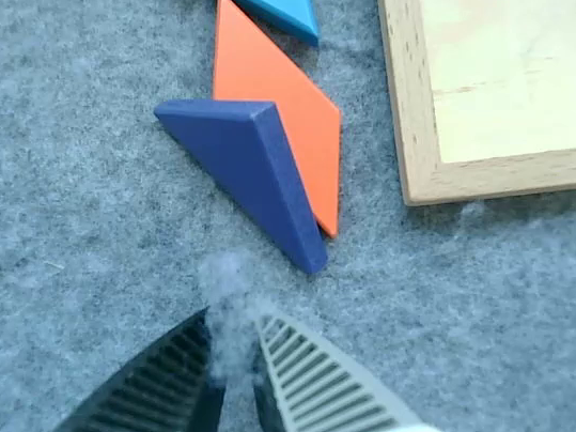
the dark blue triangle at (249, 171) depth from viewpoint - 12.0 cm
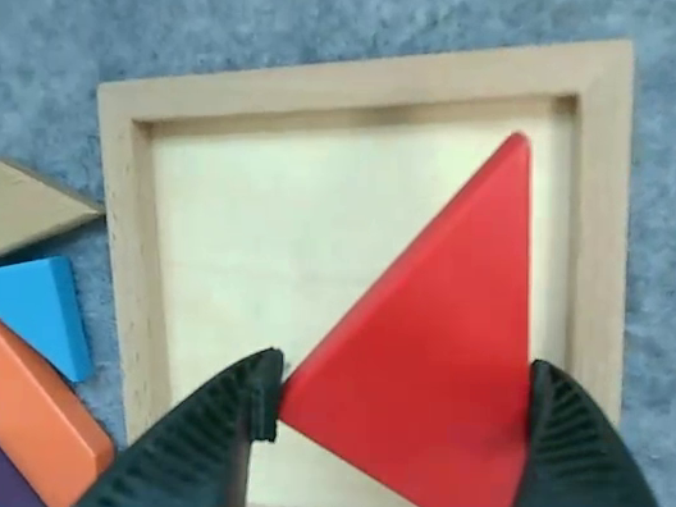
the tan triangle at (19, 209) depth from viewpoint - 15.7 cm
